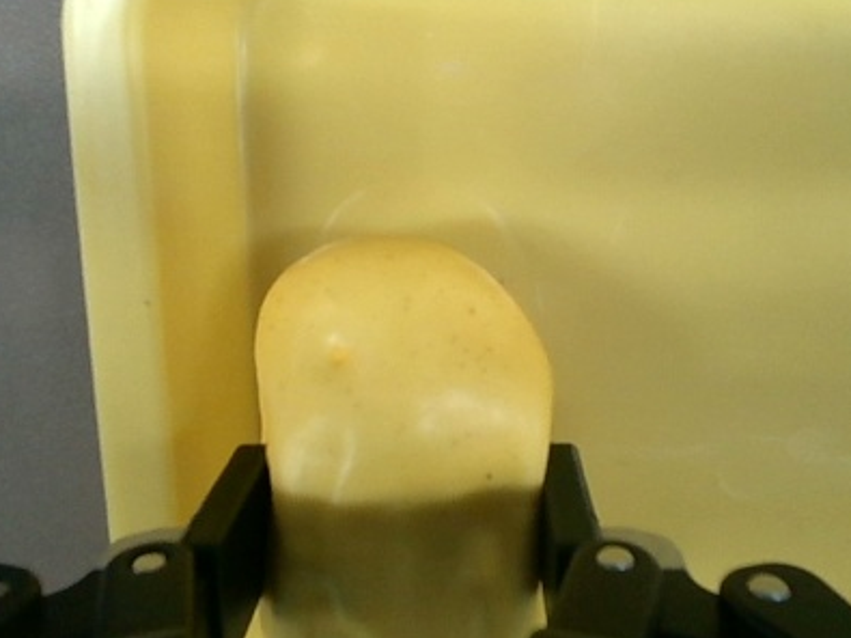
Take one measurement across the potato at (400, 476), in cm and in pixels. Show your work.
Physical size ≈ 4.3 cm
Edges: (271, 478), (541, 474)
Size in the image = √((541 − 271)² + (478 − 474)²) = 270 px
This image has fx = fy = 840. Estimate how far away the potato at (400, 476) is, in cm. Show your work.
Distance = focal length × physical size ÷ size in the image = 840 × 4.3 ÷ 270 = 13.4 cm
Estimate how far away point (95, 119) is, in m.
0.163
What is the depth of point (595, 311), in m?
0.184
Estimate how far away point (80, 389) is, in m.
0.197
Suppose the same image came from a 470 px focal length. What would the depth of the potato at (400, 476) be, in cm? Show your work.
Distance = focal length × physical size ÷ size in the image = 470 × 4.3 ÷ 270 = 7.5 cm
